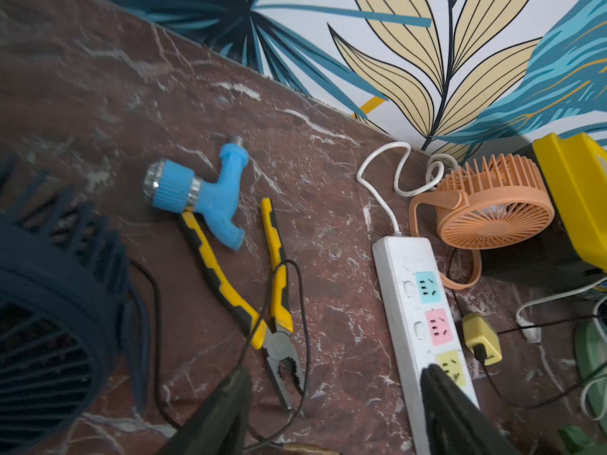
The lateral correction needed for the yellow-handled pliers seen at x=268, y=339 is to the left.
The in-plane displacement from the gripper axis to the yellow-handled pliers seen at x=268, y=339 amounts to 6 centimeters left and 9 centimeters down.
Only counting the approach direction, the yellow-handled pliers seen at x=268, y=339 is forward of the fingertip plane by 9 centimeters.
